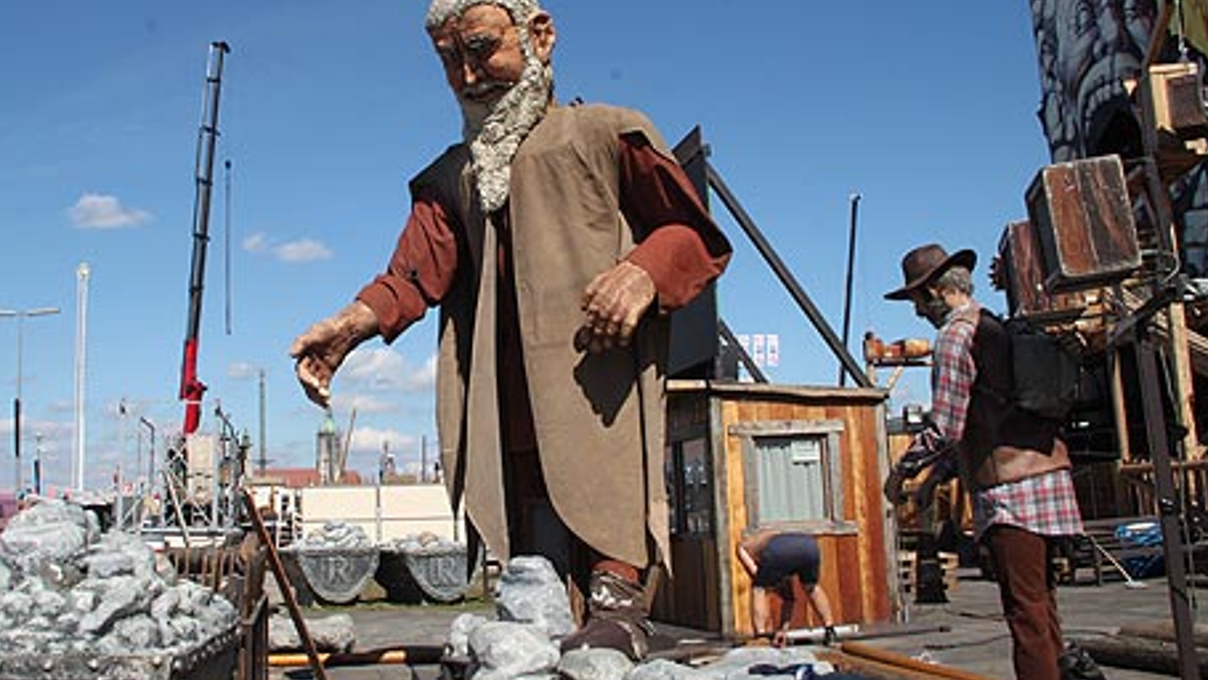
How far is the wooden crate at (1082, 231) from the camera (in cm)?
291.4
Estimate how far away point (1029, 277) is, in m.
3.143
